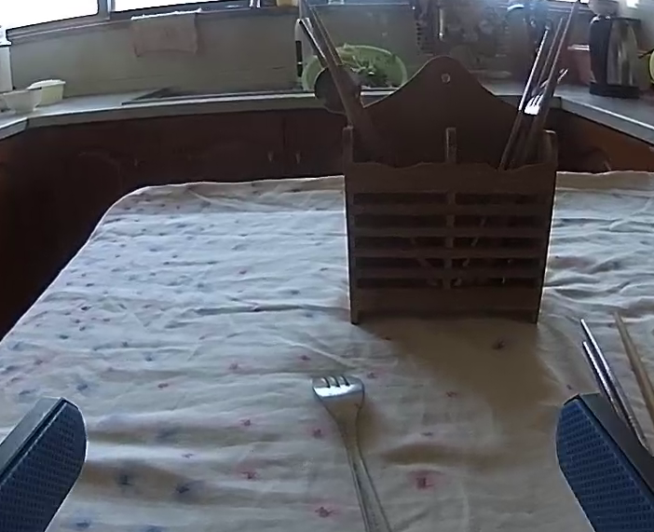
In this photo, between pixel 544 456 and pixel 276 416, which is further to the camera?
pixel 276 416

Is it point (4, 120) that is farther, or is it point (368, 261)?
point (4, 120)

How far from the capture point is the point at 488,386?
0.33 m

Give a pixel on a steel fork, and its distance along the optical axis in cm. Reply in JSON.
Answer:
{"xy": [371, 497], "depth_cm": 25.3}

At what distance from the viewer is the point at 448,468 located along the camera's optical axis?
0.881ft

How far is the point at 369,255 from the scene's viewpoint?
1.292 ft

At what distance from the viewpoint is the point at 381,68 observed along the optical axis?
5.140 ft

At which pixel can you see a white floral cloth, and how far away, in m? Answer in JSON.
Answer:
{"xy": [203, 366], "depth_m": 0.357}

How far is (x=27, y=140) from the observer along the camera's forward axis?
1376 millimetres

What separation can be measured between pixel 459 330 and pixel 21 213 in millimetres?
1332

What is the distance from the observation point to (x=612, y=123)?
1068mm

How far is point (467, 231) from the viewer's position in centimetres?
38.2

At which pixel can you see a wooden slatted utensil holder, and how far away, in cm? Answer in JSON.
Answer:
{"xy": [449, 228], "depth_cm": 38.2}

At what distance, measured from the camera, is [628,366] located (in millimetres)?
336

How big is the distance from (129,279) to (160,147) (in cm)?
98.6

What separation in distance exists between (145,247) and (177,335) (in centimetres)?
20.2

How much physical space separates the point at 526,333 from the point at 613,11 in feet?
6.41

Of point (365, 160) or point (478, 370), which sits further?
point (365, 160)

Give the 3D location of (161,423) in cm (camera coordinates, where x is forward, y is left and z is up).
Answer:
(30.3, 9.1, -8.8)

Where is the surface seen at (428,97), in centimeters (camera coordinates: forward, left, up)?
(41.0, -7.6, 12.5)
